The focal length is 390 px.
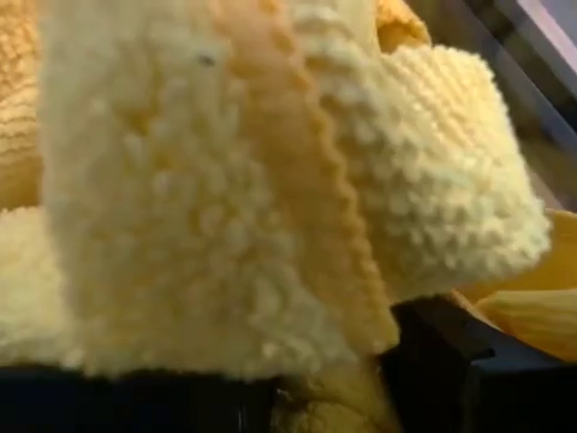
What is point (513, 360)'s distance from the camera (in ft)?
0.192

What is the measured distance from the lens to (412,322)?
0.251 ft

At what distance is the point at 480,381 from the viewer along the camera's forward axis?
0.184 feet

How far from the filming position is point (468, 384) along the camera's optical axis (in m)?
0.059

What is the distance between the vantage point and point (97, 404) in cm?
3.5

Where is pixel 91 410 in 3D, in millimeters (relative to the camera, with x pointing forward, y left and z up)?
(35, 18, -18)

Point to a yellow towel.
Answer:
(202, 181)

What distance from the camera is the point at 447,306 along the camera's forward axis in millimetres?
80

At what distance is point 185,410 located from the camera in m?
0.038

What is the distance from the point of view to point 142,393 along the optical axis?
35 millimetres
